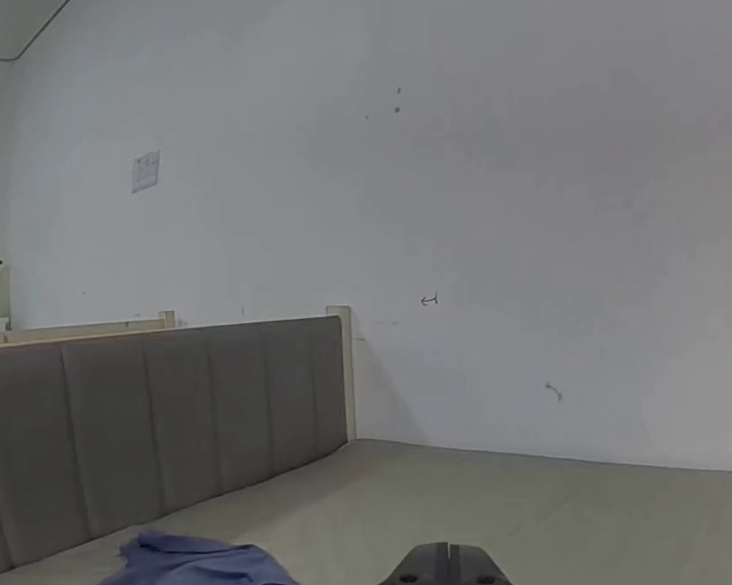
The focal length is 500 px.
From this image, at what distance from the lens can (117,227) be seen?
2192 millimetres

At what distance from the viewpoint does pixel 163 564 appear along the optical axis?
0.647 m

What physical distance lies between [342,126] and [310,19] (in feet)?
1.497

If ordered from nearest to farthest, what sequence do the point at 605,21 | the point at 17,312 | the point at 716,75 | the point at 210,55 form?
1. the point at 716,75
2. the point at 605,21
3. the point at 210,55
4. the point at 17,312

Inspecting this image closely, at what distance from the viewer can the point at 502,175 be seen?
3.895ft

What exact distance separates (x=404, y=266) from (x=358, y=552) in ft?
2.643

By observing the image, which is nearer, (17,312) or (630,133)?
(630,133)

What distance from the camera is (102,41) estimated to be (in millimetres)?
2457

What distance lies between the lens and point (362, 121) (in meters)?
1.424

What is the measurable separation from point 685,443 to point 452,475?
21.43 inches

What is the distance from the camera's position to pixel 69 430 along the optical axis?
0.737 metres

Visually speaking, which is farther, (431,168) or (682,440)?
(431,168)

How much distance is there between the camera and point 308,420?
48.75 inches

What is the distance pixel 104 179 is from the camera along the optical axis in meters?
2.283

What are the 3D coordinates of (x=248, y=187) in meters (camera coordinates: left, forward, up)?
(0.409, 1.687, 0.362)

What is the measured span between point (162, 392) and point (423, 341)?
68.5cm

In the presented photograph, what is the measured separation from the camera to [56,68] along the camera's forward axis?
2.862 m

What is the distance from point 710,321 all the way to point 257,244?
1.357 m

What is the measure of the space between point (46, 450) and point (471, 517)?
73.9 cm

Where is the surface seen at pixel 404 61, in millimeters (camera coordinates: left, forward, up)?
(-93, 1345, 666)

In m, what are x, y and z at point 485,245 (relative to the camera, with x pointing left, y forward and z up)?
(-0.294, 1.215, 0.120)

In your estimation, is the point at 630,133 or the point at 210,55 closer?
the point at 630,133

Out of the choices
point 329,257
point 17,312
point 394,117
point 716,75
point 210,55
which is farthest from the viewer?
point 17,312
